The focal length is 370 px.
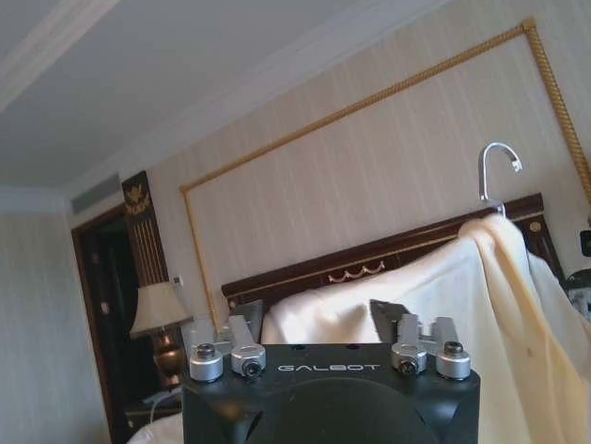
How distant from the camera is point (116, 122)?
2.688 meters

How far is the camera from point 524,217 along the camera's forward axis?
5.650 feet

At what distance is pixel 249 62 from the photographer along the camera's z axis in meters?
2.418

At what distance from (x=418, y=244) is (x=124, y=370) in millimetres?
2985

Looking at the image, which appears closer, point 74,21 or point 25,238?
point 74,21

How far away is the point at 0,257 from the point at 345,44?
124.50 inches

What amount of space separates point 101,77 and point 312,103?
4.118 ft

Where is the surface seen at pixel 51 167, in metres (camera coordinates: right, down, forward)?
(-2.035, -0.450, 3.074)

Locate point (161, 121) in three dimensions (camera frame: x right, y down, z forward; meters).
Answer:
(-1.032, -0.769, 2.851)

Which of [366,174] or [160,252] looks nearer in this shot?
[366,174]

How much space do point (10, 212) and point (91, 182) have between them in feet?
2.280

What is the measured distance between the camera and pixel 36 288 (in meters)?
3.190

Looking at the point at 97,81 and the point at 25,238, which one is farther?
the point at 25,238

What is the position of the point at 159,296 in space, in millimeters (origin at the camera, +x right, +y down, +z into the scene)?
(-952, 523, 2580)

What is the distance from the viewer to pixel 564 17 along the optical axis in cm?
170.6

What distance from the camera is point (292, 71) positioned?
237.7cm

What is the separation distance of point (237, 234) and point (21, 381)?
2149mm

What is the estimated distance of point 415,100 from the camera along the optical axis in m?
2.016

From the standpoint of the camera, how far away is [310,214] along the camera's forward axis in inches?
90.97

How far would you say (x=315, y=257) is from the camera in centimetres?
228.7

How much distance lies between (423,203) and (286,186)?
0.865m
